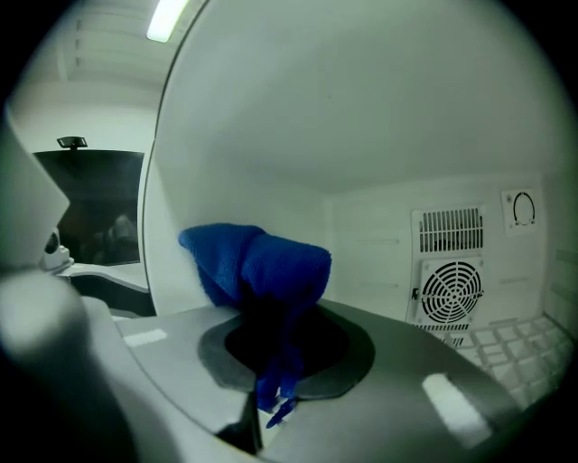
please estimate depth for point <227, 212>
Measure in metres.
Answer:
0.092 m
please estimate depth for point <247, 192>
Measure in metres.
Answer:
0.105 m
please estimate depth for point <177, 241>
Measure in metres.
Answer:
0.066 m
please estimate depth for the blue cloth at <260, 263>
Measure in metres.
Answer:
0.068 m
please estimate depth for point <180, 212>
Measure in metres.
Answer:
0.068 m
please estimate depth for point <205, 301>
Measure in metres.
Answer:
0.074 m
